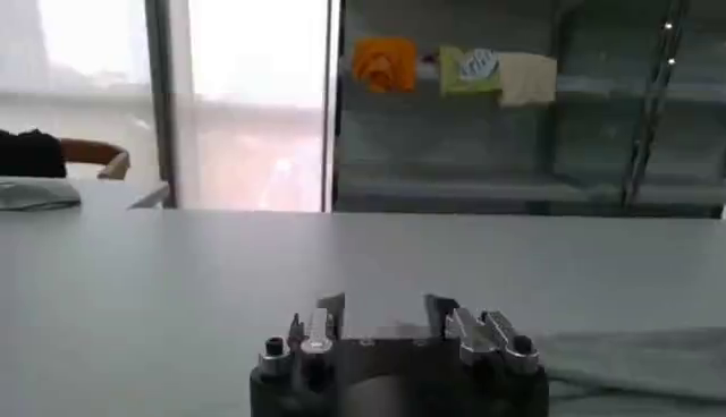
Input: The cloth at column 383, row 58 is how far from the camera in millimetres?
Output: 1063 millimeters
Input: Confirm or deny: the cloth at column 383, row 58 is wider than 300 millimeters. Yes or no?
Output: no
